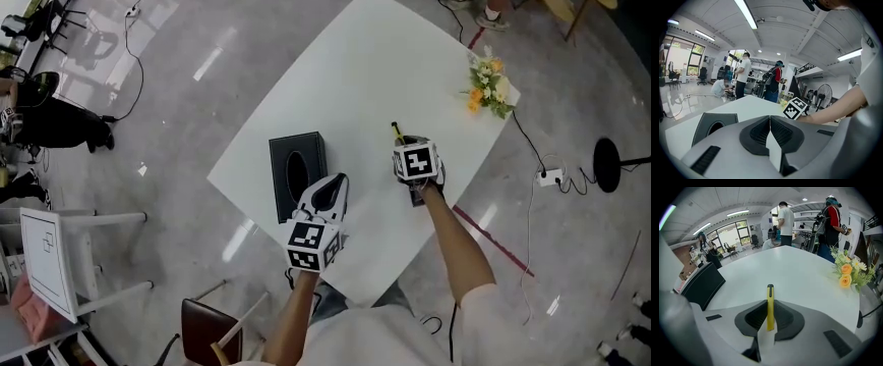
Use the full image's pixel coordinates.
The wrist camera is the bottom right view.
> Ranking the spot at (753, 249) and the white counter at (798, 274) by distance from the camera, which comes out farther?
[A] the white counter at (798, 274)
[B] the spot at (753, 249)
[B] the spot at (753, 249)
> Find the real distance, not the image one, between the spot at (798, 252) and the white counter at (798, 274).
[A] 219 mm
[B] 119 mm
[A] 219 mm
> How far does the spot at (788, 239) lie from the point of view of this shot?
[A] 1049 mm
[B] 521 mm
[A] 1049 mm
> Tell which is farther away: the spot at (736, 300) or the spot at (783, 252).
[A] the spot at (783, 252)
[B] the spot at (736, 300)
[A] the spot at (783, 252)
